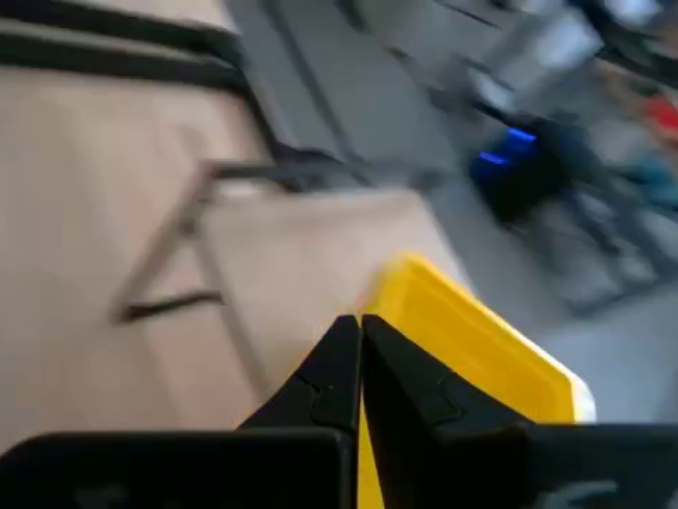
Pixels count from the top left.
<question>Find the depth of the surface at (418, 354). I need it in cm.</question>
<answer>8 cm</answer>
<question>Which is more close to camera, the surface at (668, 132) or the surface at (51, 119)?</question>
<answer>the surface at (51, 119)</answer>
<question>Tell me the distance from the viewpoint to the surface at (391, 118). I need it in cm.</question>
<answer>230 cm</answer>
